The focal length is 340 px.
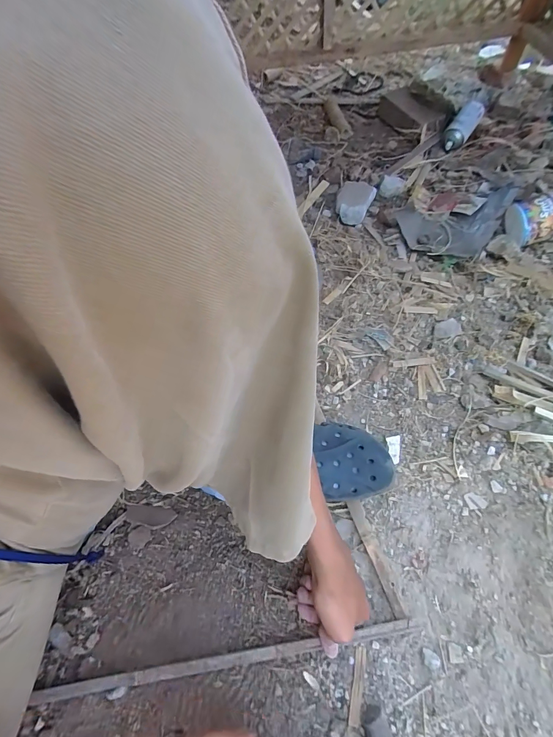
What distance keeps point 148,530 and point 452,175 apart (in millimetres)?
1087

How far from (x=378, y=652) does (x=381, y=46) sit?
5.065ft

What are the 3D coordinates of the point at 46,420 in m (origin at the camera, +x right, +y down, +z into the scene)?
(-0.053, 0.012, 0.079)

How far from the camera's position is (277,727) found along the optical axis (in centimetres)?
40.1

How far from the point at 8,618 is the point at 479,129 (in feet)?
4.668

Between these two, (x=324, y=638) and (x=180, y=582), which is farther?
(x=180, y=582)

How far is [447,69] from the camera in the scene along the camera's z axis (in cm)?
122.0

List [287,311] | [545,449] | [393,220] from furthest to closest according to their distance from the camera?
[393,220], [545,449], [287,311]

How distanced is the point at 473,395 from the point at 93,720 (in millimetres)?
699

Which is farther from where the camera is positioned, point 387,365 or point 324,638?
point 387,365

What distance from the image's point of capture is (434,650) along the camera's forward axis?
42.6 cm

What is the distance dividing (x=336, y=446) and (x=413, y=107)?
1053mm

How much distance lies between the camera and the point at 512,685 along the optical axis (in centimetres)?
40.0

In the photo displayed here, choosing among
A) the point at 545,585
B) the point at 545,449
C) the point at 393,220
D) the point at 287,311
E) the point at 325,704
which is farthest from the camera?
the point at 393,220

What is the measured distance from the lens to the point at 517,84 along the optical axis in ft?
3.787

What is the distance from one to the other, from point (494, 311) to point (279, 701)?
29.31 inches

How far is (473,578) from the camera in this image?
46.1 centimetres

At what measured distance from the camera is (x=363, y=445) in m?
0.489

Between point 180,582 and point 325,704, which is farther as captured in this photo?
point 180,582

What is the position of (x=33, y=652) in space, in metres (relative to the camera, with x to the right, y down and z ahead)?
(-0.227, 0.266, 0.322)

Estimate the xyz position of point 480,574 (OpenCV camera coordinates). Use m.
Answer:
(0.275, 0.278, 0.463)

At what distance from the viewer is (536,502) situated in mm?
503

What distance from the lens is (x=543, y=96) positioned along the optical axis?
1140mm
